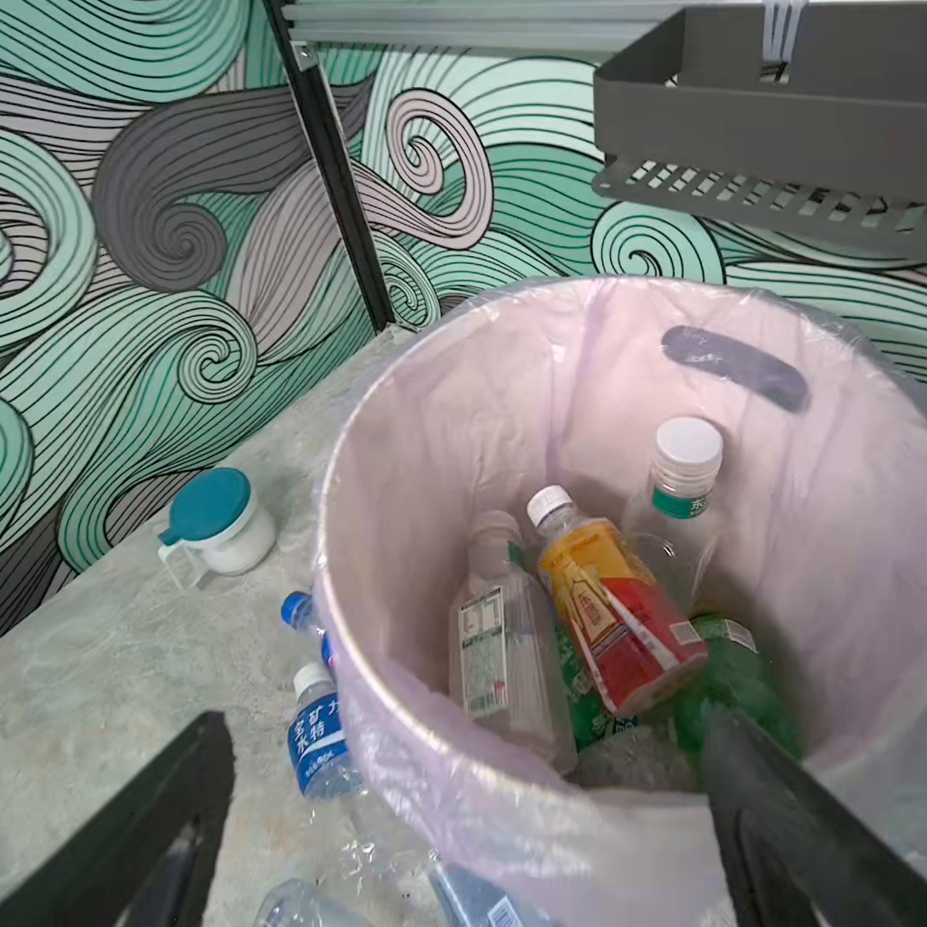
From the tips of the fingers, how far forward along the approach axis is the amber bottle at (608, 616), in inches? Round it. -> roughly 7 inches
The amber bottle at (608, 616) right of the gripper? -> yes
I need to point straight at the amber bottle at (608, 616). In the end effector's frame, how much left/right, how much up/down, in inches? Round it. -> 3 inches right, then 6 inches down
